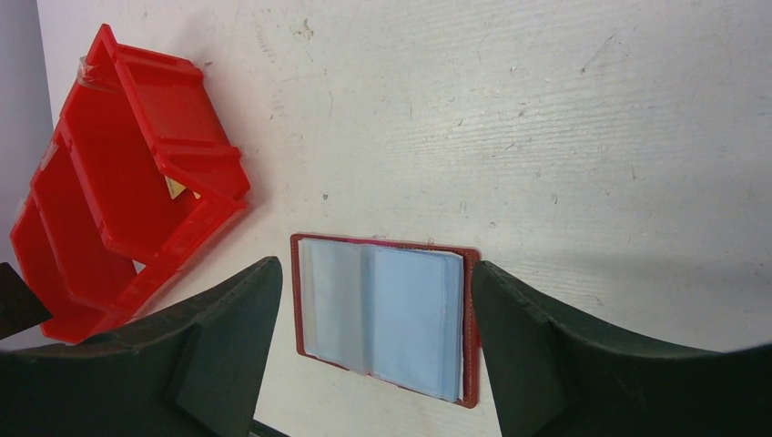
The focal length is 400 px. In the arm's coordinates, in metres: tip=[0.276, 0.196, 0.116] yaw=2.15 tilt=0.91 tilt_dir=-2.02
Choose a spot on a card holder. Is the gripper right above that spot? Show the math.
Card holder: pixel (384, 316)
Spot straight below the gripper: (478, 228)
Offset right in the picture ≈ -0.062 m
Offset up in the picture ≈ -0.066 m
Picture right, in the arm's axes = (cos(yaw), sin(yaw)) = (cos(2.15), sin(2.15)) = (-0.547, 0.837)
Picture up, in the arm's axes = (-sin(yaw), cos(yaw)) = (-0.837, -0.547)
Move = offset right * picture right + offset up * picture up = -0.062 * (-0.547, 0.837) + (-0.066) * (-0.837, -0.547) = (0.089, -0.016) m
Goal = tip + move = (0.276, 0.196) + (0.089, -0.016) = (0.365, 0.180) m
Distance to move = sqrt(0.089^2 + (-0.016)^2) = 0.090 m
Lined up (within 0.02 m)? 0.090 >= 0.02, so no
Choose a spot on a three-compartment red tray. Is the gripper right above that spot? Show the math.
Three-compartment red tray: pixel (103, 222)
Spot straight below the gripper: (478, 228)
Offset right in the picture ≈ -0.310 m
Offset up in the picture ≈ -0.011 m
Picture right, in the arm's axes = (cos(yaw), sin(yaw)) = (cos(2.15), sin(2.15)) = (-0.547, 0.837)
Picture up, in the arm's axes = (-sin(yaw), cos(yaw)) = (-0.837, -0.547)
Move = offset right * picture right + offset up * picture up = -0.310 * (-0.547, 0.837) + (-0.011) * (-0.837, -0.547) = (0.179, -0.253) m
Goal = tip + move = (0.276, 0.196) + (0.179, -0.253) = (0.455, -0.057) m
Distance to move = sqrt(0.179^2 + (-0.253)^2) = 0.310 m
Lined up (within 0.02 m)? 0.310 >= 0.02, so no
